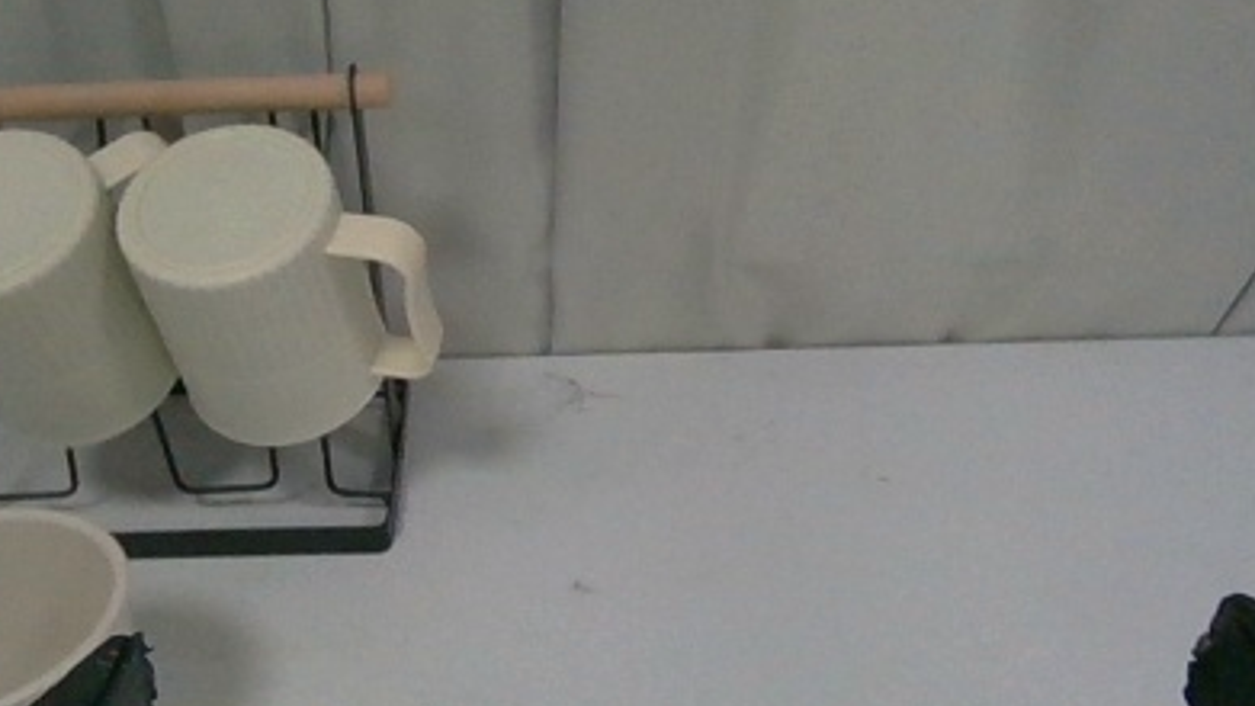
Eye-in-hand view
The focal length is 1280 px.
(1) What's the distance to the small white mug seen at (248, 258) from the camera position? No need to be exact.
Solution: 17 inches
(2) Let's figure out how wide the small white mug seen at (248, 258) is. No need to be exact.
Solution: 3 inches
